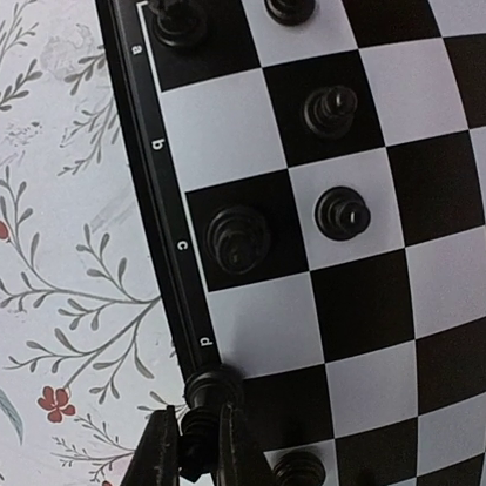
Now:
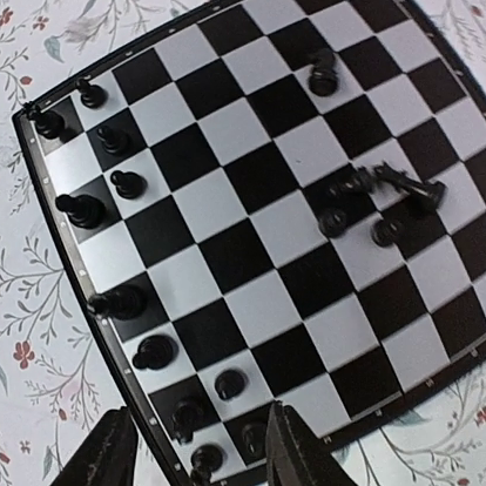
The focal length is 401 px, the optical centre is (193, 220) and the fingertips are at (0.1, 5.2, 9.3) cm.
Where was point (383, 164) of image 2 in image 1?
out of view
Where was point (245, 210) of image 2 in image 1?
out of view
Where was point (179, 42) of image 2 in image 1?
out of view
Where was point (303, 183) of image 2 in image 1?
out of view
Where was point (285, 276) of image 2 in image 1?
out of view
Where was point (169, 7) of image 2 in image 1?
out of view
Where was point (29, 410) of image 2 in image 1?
[56, 469]
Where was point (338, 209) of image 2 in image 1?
out of view
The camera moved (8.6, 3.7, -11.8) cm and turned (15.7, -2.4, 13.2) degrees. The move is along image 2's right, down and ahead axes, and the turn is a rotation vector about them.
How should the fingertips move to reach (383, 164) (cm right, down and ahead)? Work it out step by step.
Same point in image 1: out of view, so can't triangulate
Estimated depth ~ 19.6 cm
Right of the camera ~ 10.1 cm
Down from the camera ~ -2.9 cm
Offset = (right, down, depth) - fingertips = (10.1, -2.9, 19.6) - (0.1, 5.2, 9.3) = (10.0, -8.1, 10.3) cm
Would the fingertips close on that exact spot? no
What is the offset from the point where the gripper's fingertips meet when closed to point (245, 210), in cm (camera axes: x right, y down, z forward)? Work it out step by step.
Same point in image 1: out of view, so can't triangulate
Estimated depth ~ 21.4 cm
Right of the camera = (x - centre x) * depth / focal length = (245 - 193) * 21.4 / 401 = 2.8 cm
Down from the camera = (y - centre y) * depth / focal length = (210 - 220) * 21.4 / 401 = -0.5 cm
Offset = (right, down, depth) - fingertips = (2.8, -0.5, 21.4) - (0.1, 5.2, 9.3) = (2.7, -5.7, 12.1) cm
Would the fingertips close on that exact spot? no
